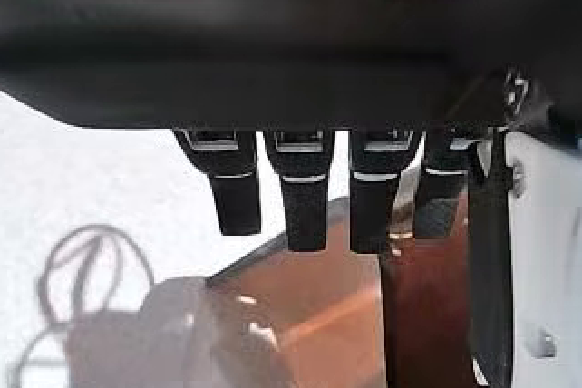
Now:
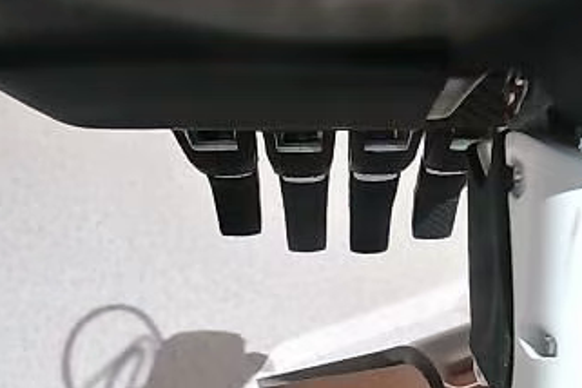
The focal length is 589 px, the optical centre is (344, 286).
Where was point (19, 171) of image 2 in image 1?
out of view
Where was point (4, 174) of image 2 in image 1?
out of view
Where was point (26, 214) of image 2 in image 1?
out of view
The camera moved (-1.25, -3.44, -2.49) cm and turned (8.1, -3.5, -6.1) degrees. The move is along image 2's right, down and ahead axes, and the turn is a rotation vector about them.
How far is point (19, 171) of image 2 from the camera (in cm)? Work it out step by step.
In image 1: out of view, so can't triangulate
Depth by eye ~ 58.1 cm
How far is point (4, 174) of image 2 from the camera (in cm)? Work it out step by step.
In image 1: out of view, so can't triangulate
Depth by eye ~ 57.6 cm
